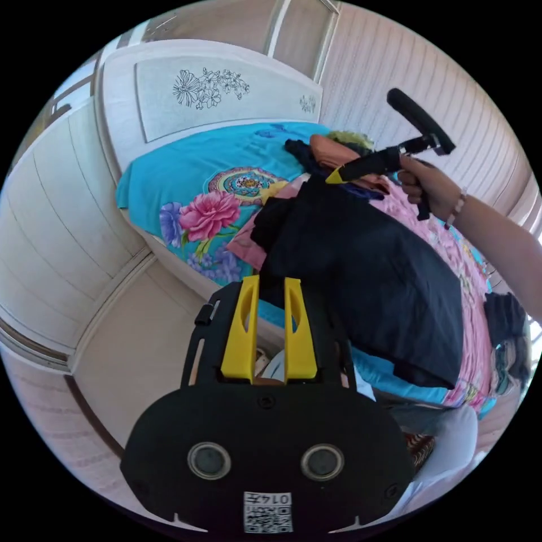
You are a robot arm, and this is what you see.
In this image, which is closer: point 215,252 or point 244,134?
point 215,252
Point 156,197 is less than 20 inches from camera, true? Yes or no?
yes
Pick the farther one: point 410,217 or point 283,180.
point 410,217
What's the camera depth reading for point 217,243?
11.6 inches
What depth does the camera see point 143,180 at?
13.2 inches
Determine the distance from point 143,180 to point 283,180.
16.9 inches
